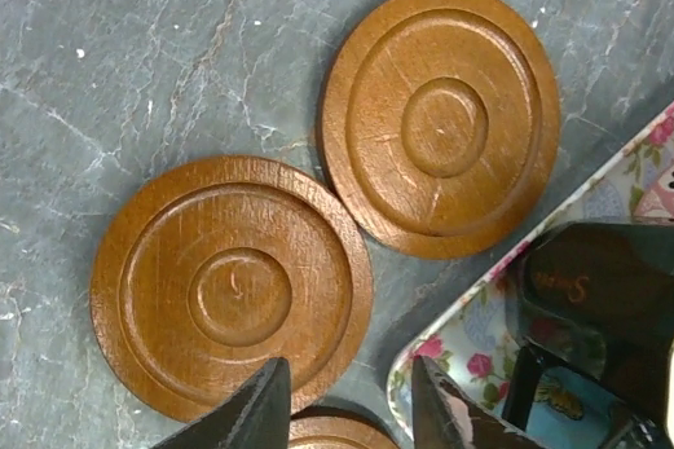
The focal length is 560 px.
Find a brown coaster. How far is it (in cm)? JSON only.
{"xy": [234, 277], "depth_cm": 22.0}
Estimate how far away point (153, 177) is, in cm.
20.8
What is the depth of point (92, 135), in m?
0.20
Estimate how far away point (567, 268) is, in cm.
21.5
